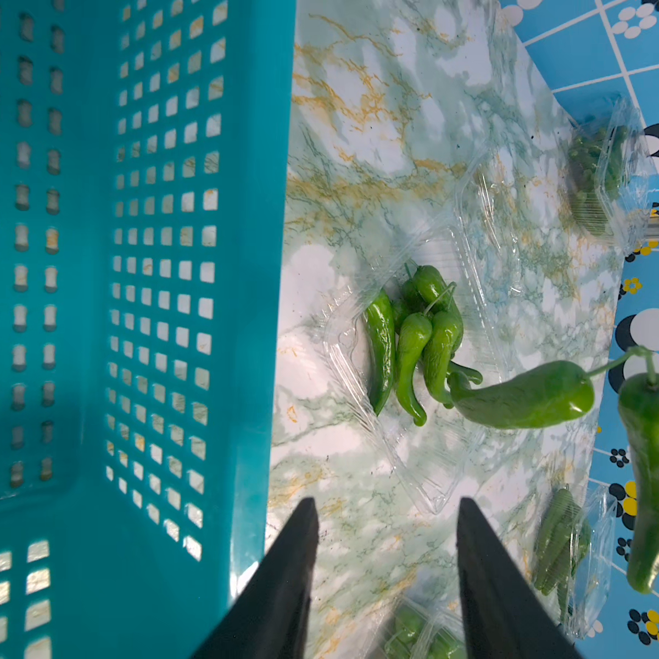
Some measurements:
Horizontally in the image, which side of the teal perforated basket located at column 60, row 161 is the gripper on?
right
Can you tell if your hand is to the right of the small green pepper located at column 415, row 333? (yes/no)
No
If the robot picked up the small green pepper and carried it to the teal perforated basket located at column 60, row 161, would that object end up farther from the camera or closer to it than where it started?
closer
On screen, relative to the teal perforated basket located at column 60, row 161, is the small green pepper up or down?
down
